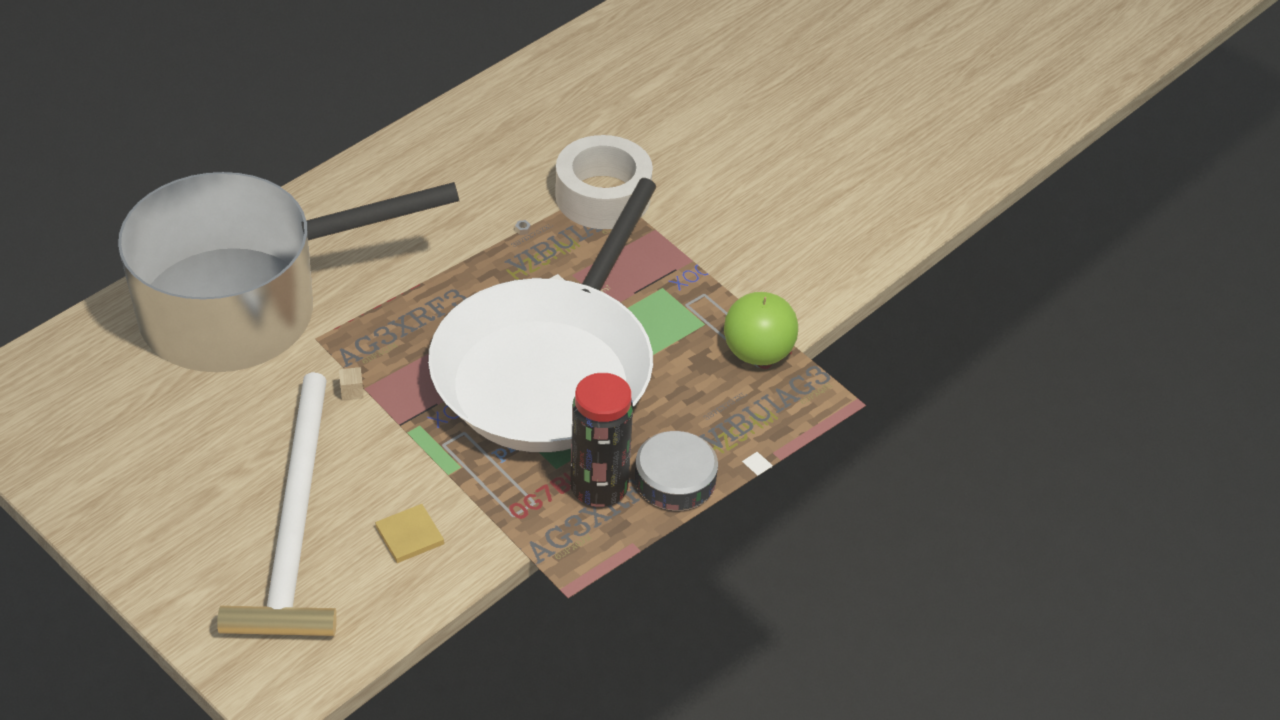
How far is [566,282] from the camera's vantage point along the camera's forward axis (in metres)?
2.119

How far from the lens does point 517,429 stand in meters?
2.022

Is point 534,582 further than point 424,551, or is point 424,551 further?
point 534,582

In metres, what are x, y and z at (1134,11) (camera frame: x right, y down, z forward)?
(0.673, -0.475, 2.591)

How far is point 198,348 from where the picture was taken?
2.038 m

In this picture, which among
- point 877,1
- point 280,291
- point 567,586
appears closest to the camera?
point 567,586

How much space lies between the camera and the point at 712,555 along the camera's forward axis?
9.368ft

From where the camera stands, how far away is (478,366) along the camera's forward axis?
2082 millimetres

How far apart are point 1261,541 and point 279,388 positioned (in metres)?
1.616

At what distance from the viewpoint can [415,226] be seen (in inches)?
88.09

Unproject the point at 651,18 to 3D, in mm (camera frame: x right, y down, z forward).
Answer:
(15, -455, 2533)

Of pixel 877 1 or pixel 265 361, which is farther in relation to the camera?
pixel 877 1

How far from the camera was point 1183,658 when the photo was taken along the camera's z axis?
2.764m

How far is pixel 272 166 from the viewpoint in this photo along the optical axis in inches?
134.30

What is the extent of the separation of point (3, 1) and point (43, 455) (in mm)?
2004

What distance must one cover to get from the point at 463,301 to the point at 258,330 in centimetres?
22.4

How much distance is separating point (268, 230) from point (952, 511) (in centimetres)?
124.8
